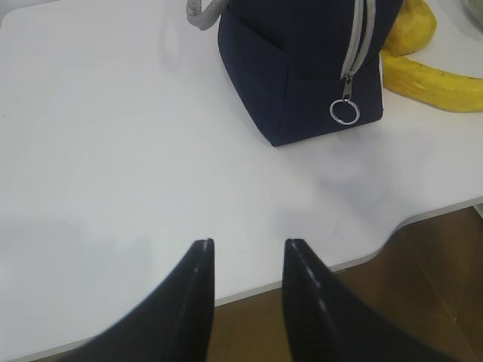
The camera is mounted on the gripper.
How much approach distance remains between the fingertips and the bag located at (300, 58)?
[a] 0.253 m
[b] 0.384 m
[a] 0.253 m
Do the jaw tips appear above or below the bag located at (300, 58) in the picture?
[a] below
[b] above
[a] below
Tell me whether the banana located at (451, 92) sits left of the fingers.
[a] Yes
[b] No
[b] No
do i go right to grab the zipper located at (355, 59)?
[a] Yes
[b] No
[a] Yes
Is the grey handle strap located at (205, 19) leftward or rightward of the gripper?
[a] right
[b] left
[b] left
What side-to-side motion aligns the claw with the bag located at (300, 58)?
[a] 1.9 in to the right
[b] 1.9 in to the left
[a] 1.9 in to the right
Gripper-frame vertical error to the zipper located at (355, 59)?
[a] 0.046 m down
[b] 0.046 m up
[b] 0.046 m up
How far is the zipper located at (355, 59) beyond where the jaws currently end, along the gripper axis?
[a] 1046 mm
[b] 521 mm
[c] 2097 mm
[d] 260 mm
[d] 260 mm
